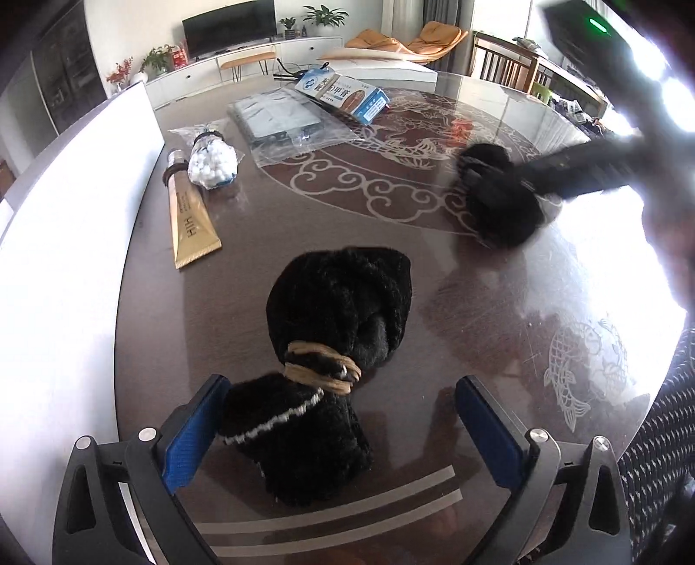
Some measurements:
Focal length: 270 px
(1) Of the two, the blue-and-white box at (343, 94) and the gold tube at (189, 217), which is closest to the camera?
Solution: the gold tube
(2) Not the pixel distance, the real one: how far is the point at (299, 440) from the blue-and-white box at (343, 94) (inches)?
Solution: about 12.3 inches
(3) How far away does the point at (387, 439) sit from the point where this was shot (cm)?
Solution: about 10.8 centimeters
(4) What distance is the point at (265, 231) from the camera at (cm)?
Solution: about 16.4 centimeters
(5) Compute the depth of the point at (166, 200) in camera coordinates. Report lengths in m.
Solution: about 0.188 meters
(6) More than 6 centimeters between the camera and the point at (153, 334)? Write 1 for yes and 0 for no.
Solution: 1
